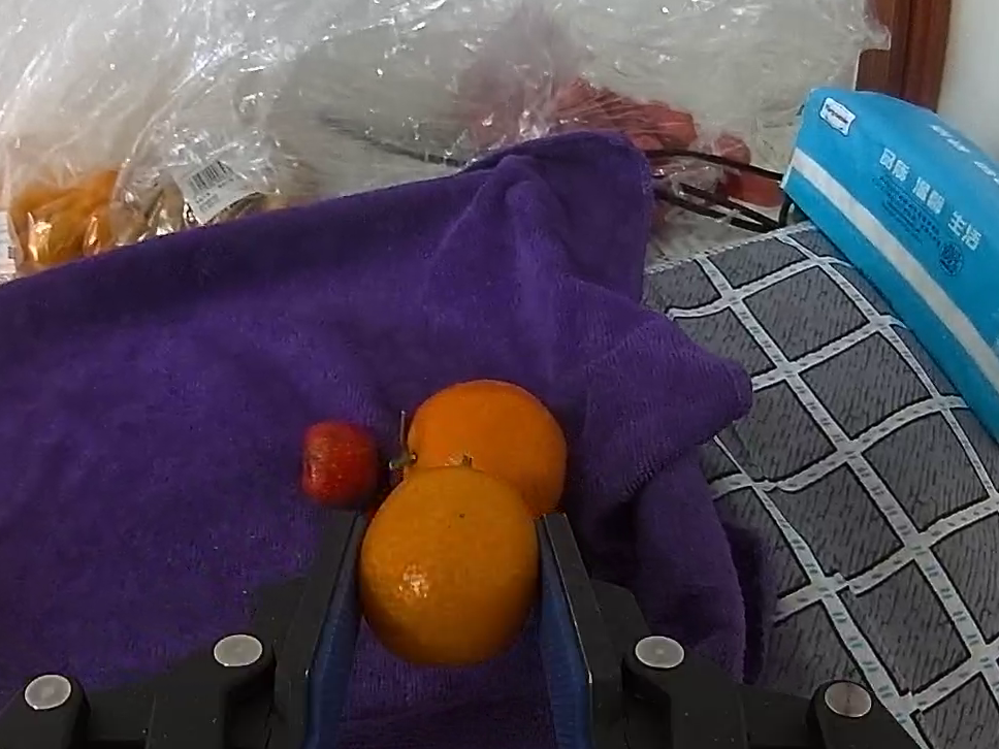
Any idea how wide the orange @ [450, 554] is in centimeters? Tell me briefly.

roughly 3.0 cm

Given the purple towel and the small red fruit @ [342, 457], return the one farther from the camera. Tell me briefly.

The purple towel.

